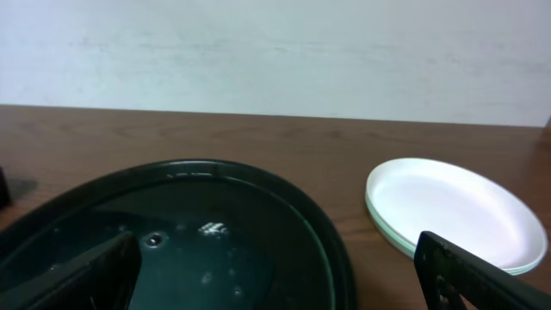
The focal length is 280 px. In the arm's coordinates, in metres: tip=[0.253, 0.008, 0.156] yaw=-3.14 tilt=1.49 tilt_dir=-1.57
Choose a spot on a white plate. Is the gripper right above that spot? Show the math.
White plate: pixel (427, 195)
Where the gripper would land: below the picture
Offset right in the picture ~ 0.205 m
Offset up in the picture ~ 0.238 m
Picture right, in the arm's axes = (cos(yaw), sin(yaw)) = (cos(-3.14), sin(-3.14)) = (-1.000, -0.002)
Picture up, in the arm's axes = (-sin(yaw), cos(yaw)) = (0.002, -1.000)
Move = offset right * picture right + offset up * picture up = 0.205 * (-1.000, -0.002) + 0.238 * (0.002, -1.000) = (-0.205, -0.238) m
Target = tip + move = (0.253, 0.008) + (-0.205, -0.238) = (0.048, -0.230) m
Length of the move = sqrt((-0.205)**2 + (-0.238)**2) = 0.314 m
Lined up (within 0.02 m)? 0.314 >= 0.02, so no
